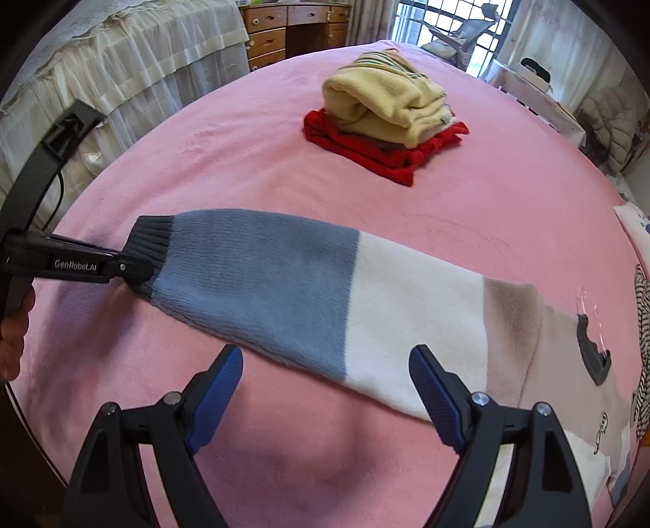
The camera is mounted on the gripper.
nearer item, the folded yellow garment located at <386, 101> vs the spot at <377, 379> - The spot at <377, 379>.
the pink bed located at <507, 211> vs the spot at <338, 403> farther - The pink bed located at <507, 211>.
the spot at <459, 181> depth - 29.6 centimetres.
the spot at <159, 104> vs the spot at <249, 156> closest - The spot at <249, 156>.
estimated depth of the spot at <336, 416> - 16.9 centimetres.
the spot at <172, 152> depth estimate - 26.1 centimetres.
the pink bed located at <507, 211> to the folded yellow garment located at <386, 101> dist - 23.2 centimetres.
